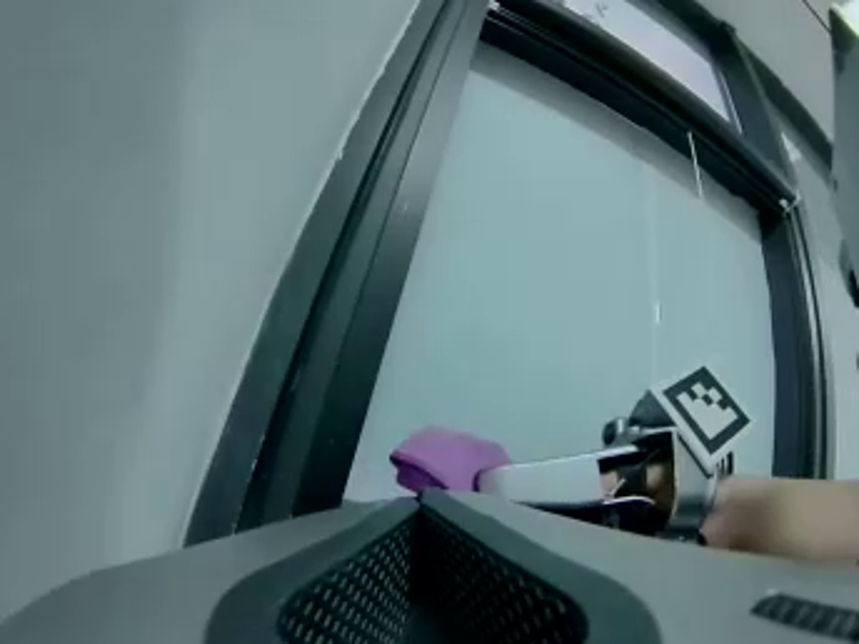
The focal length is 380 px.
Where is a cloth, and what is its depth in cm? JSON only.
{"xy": [448, 458], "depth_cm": 25.0}
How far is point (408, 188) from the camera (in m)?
0.347
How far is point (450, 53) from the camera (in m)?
0.414
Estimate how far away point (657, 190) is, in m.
0.596
